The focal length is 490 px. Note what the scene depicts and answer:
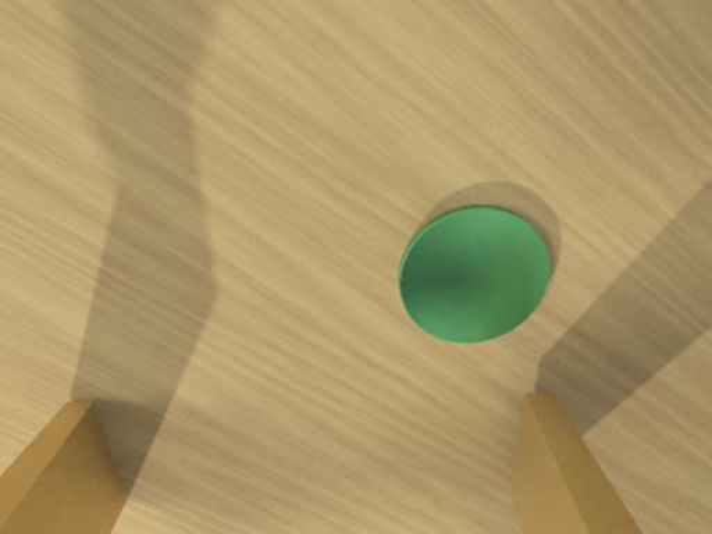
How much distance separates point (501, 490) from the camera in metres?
0.087

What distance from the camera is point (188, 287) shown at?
6.9 cm

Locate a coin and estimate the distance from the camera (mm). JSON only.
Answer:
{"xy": [473, 274], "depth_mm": 67}

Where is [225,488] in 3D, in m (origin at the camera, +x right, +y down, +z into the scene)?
(-0.023, 0.039, 0.086)

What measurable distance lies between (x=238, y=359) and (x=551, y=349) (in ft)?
0.158

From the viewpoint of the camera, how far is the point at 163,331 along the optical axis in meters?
0.072

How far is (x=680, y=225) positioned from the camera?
2.63 inches

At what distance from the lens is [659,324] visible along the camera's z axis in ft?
0.241

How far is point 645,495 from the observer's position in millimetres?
89

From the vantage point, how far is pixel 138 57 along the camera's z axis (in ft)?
0.185

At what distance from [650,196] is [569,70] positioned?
0.068ft

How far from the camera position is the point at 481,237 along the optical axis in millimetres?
65

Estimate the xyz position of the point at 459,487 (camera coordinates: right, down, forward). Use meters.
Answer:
(0.019, 0.039, 0.087)
